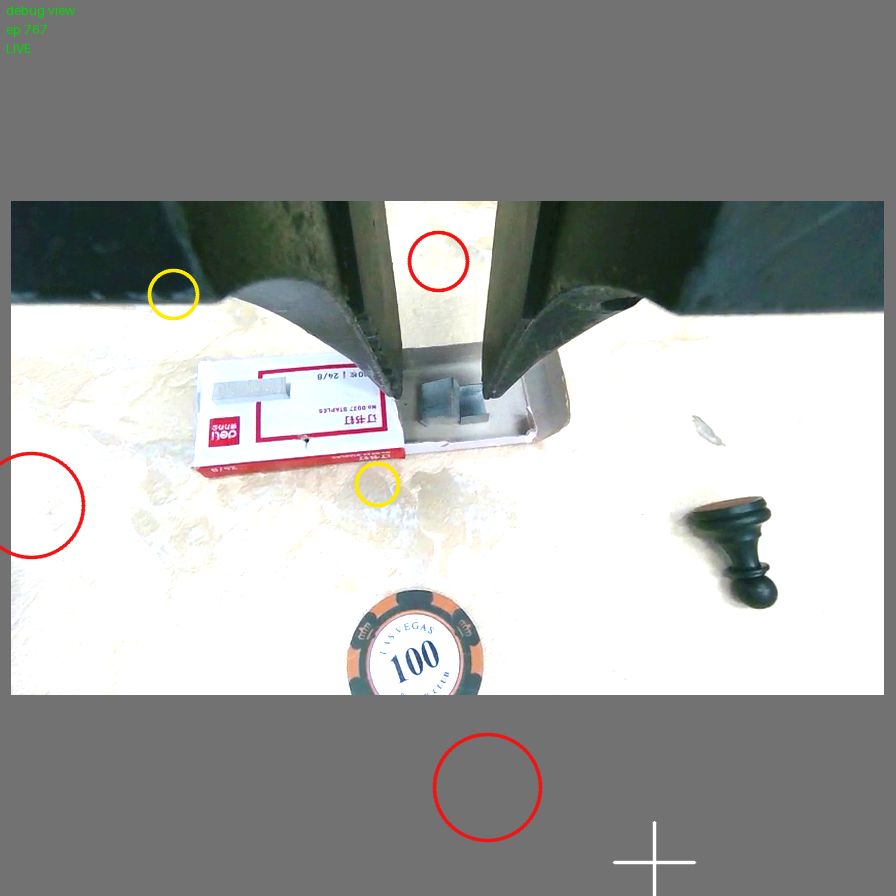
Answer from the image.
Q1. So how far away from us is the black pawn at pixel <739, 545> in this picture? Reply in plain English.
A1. Depth: 13 cm.

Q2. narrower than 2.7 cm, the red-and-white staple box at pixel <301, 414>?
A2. no

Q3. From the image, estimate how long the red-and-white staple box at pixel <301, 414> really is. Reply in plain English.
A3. Probably 6 cm.

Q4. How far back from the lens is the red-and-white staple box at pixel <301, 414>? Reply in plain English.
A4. Around 15 cm.

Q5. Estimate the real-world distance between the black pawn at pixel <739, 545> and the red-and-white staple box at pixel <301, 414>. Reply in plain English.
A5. My estimate is 14 cm.

